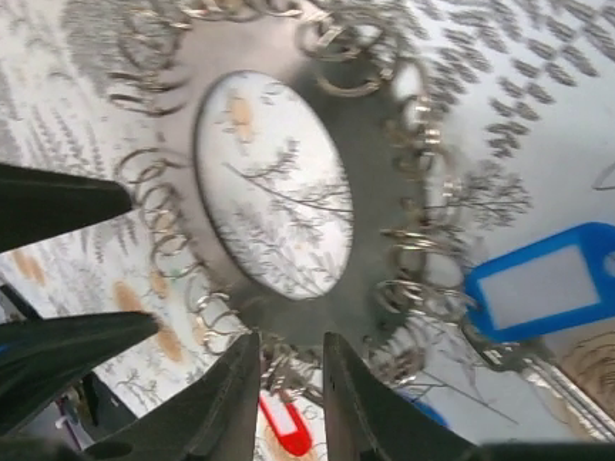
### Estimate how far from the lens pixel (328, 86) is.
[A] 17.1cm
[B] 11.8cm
A

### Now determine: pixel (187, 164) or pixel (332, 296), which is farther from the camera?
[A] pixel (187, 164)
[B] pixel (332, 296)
A

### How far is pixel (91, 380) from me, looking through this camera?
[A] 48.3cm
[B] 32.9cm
A

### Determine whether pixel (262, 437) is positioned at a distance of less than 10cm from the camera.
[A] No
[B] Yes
A

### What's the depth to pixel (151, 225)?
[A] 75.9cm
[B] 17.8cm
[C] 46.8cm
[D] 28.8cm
D

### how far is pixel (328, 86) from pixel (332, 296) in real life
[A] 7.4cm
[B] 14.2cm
A

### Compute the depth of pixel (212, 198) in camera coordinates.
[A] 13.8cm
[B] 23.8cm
B

